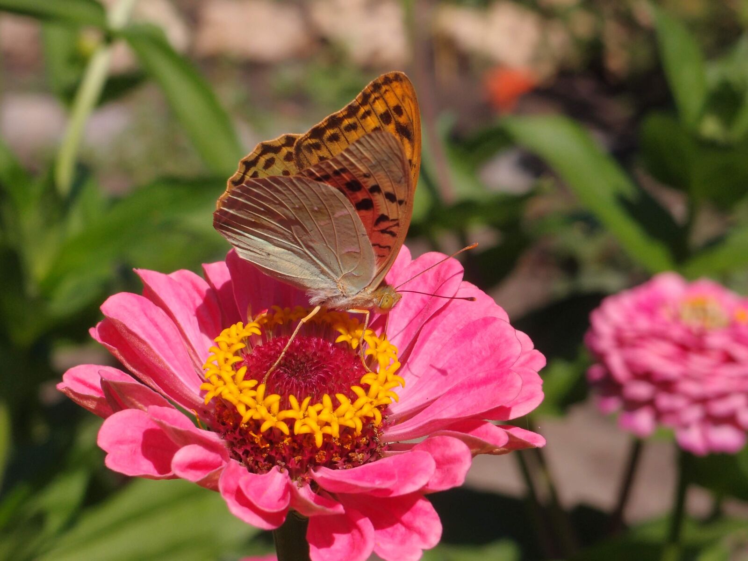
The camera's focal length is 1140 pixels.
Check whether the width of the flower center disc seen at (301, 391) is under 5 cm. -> Yes
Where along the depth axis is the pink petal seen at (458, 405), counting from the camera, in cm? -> 15.0 cm
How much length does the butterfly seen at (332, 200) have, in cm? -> 4.4 cm
